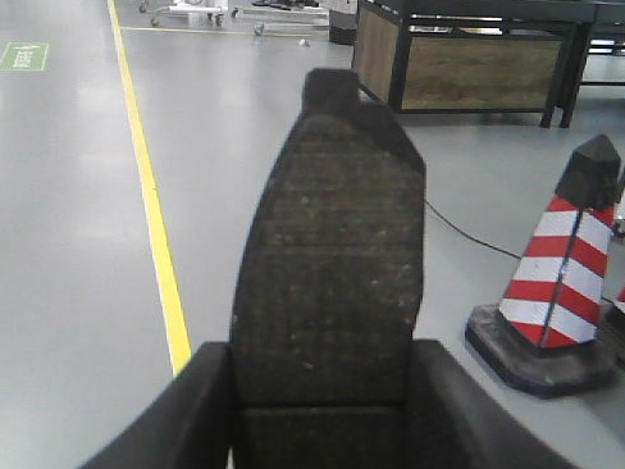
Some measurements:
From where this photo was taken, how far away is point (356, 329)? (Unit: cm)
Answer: 11.7 cm or so.
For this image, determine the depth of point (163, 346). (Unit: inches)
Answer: It's roughly 67.3 in from the lens.
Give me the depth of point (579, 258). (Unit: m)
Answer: I'd estimate 1.614 m.
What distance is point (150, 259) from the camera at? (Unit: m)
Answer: Around 2.095 m.
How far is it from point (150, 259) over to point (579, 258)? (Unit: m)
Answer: Around 1.310 m, point to point.
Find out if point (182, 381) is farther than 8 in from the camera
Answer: No.
